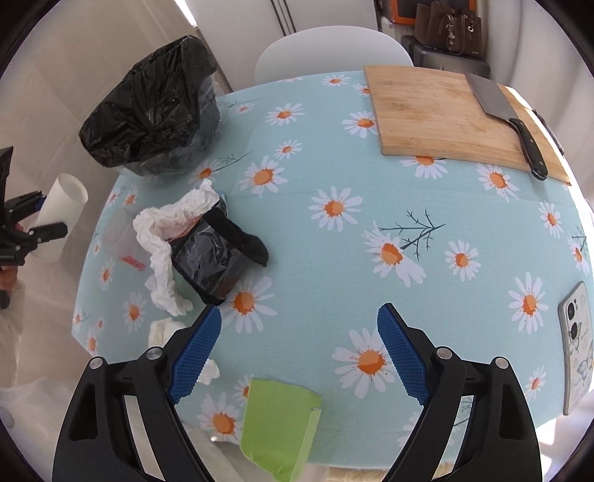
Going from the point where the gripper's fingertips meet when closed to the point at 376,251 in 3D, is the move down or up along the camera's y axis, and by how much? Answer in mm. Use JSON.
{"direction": "up", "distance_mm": 32}

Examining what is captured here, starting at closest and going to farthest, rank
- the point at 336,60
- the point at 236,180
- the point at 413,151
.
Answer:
the point at 413,151
the point at 236,180
the point at 336,60

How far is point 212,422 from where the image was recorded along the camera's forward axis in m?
0.17

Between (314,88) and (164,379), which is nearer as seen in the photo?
(164,379)

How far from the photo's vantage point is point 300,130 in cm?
29.8

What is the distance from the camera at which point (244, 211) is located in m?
0.26

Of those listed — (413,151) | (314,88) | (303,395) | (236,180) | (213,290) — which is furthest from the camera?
(314,88)

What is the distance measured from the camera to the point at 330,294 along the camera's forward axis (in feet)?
0.66

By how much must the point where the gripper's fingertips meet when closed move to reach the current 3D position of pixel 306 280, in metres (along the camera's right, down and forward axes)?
(0.009, -0.005, 0.083)

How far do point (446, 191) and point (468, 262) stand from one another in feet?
0.27

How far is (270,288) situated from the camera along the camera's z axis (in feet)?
0.72

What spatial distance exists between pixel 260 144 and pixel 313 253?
19.1cm

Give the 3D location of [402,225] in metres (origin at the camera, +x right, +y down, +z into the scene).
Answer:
(0.105, -0.021, 0.207)

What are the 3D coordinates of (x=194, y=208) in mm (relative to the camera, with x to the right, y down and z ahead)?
(-109, -41, 225)

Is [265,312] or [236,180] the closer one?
[265,312]

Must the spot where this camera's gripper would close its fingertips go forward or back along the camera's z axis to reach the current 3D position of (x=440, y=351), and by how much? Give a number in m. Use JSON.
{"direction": "back", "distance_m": 0.063}

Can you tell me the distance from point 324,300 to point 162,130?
280mm

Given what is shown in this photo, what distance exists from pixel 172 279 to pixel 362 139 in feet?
0.91

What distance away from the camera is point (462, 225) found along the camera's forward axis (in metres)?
0.19

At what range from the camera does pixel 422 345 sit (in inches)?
2.90

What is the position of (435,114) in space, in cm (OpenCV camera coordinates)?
(19.2, -18.2, 23.2)

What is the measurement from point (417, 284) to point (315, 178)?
15.9 centimetres

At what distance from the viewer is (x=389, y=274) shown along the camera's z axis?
0.635 feet

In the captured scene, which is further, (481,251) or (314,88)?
(314,88)

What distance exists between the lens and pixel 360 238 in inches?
8.44

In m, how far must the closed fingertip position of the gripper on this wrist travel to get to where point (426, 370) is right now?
0.08

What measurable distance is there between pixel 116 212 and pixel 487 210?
465mm
